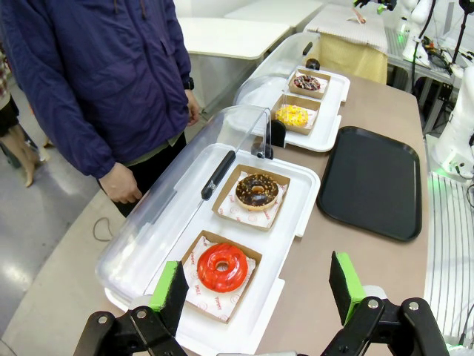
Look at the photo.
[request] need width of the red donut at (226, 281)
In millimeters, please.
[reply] About 88 mm across.
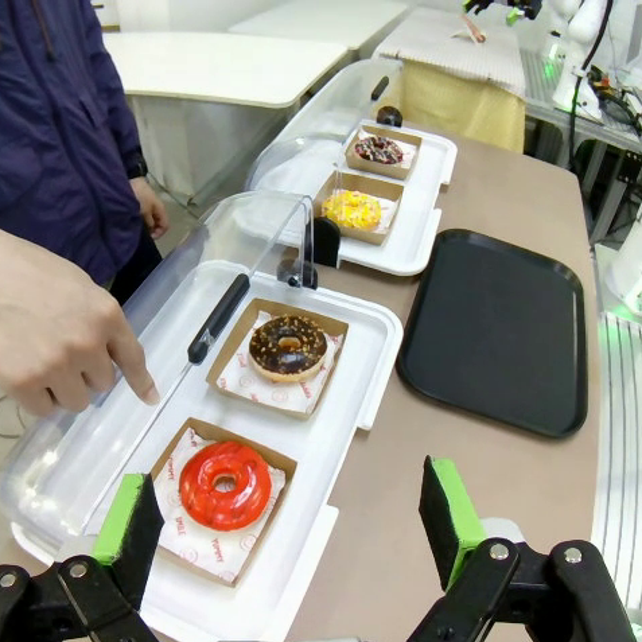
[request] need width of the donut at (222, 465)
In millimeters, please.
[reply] About 88 mm across.
